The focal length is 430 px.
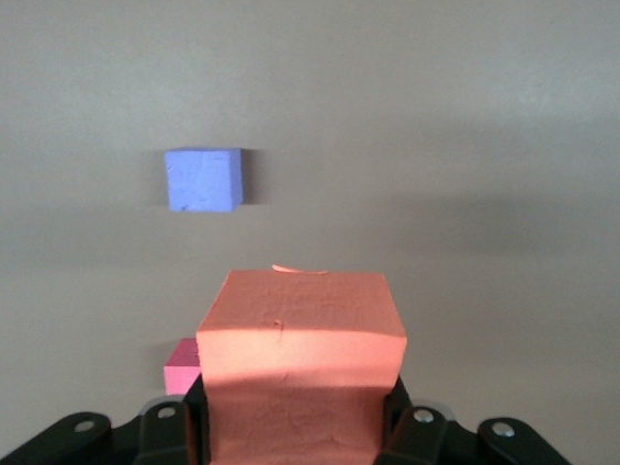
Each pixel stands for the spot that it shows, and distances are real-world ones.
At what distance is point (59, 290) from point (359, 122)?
39.9 cm

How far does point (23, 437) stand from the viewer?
22.43 inches

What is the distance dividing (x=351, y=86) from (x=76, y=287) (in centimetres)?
39.3

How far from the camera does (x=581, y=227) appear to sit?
47.0 cm

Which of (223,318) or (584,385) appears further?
(584,385)

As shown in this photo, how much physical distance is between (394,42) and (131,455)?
0.426 m

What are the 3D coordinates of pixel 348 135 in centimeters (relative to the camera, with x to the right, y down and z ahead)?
(4.1, -10.4, 45.3)

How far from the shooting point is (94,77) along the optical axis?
0.447 m

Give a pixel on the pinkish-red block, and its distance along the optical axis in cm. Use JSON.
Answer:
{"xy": [180, 371], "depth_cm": 46.8}

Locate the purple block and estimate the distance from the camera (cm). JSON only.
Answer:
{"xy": [203, 180], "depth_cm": 41.3}

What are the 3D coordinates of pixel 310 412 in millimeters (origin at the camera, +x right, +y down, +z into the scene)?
(0, 55, 129)

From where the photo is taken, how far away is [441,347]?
51.5cm

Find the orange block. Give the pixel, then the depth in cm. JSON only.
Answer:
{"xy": [299, 336], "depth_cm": 12.3}

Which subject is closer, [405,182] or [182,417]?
[182,417]

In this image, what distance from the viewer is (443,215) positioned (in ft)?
1.550

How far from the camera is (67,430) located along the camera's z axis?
10.8cm

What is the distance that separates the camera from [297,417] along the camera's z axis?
5.07 inches

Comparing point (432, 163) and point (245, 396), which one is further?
point (432, 163)

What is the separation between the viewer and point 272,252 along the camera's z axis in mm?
491

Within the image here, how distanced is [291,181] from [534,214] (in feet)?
0.909
